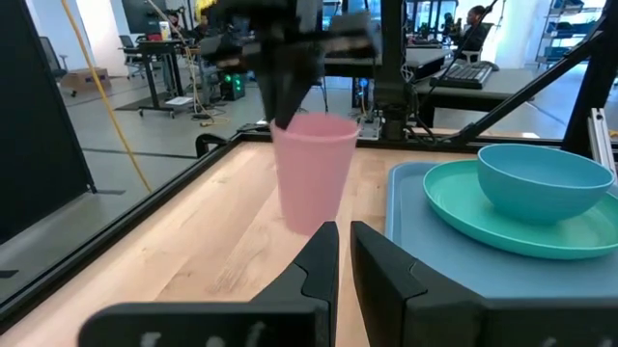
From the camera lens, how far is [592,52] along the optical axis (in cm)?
55.0

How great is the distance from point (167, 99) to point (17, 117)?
2609mm

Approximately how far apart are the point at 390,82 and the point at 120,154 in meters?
2.948

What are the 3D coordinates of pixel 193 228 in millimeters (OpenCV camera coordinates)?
(-165, 73, 437)

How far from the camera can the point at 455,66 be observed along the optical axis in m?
1.164

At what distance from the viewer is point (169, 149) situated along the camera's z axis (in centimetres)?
289.7

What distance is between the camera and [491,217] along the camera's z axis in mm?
435

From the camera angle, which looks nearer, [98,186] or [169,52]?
[98,186]

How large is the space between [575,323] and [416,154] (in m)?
0.666

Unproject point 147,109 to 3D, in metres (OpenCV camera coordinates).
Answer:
(-2.138, -0.880, 4.042)

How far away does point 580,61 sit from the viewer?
56.5 cm

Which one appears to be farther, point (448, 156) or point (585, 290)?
point (448, 156)

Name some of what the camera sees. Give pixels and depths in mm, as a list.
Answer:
- cup (311, 173): 290 mm

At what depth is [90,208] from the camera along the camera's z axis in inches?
78.91

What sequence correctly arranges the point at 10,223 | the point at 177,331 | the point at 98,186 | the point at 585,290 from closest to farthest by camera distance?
the point at 177,331 → the point at 585,290 → the point at 10,223 → the point at 98,186

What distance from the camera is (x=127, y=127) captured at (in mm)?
3521

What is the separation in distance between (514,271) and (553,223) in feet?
0.359

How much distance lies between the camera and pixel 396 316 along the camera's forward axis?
0.210 feet
